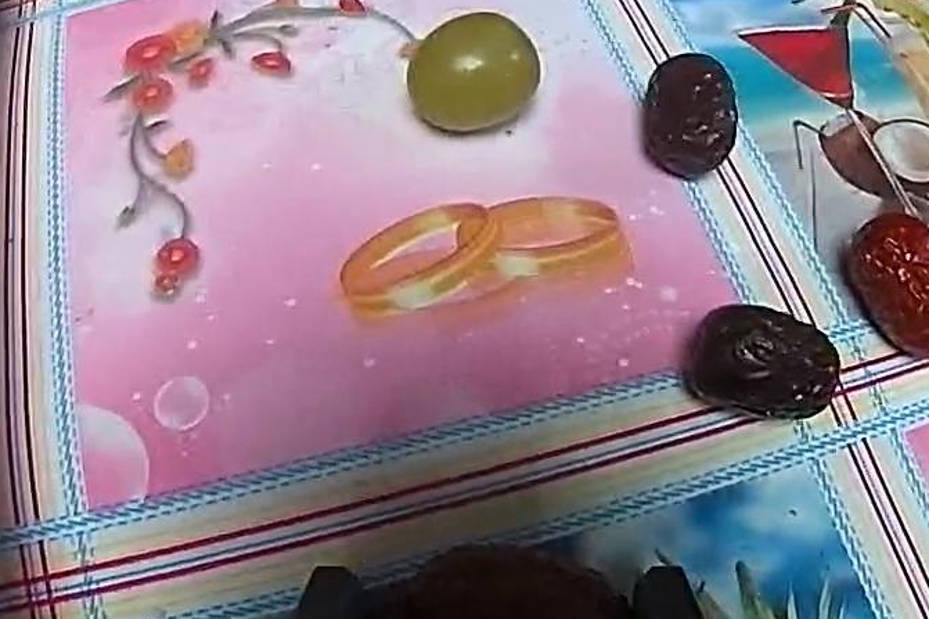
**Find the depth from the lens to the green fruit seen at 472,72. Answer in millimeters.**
157 mm.

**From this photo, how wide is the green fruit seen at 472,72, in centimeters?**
2.6 cm.

